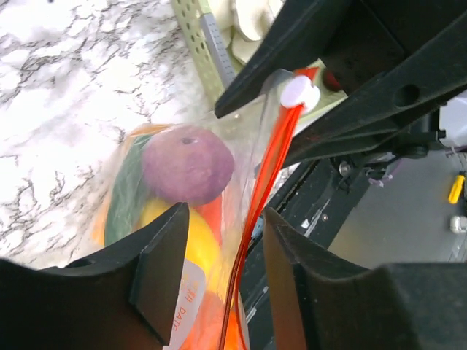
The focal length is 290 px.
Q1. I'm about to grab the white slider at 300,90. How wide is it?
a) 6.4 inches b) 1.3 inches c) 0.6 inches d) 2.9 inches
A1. c

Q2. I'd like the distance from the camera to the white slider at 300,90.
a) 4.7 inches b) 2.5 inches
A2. a

